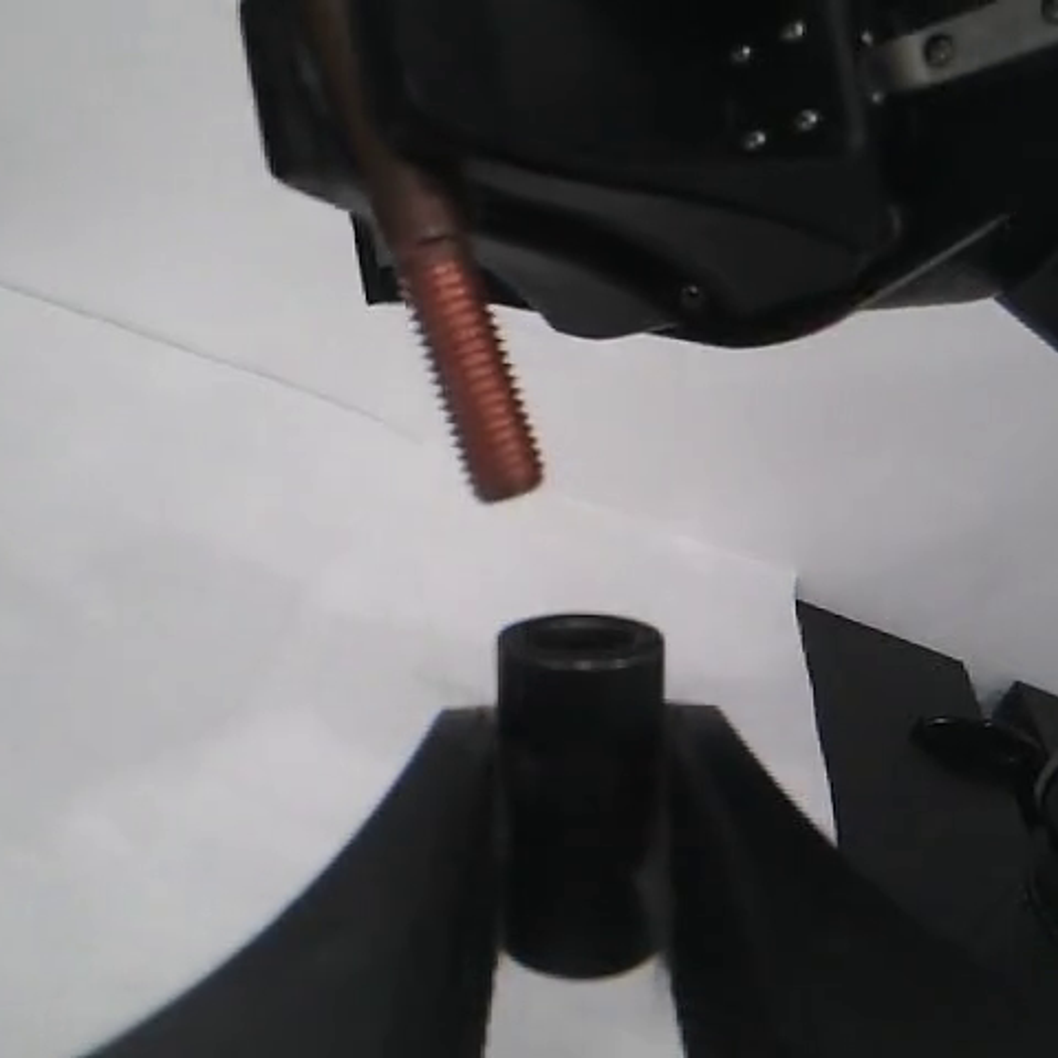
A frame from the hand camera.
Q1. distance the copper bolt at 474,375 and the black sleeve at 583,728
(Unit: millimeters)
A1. I'd say 46 millimeters.

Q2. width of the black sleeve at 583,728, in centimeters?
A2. Approximately 1.5 centimeters.

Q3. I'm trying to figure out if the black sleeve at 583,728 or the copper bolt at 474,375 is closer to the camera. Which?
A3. The black sleeve.

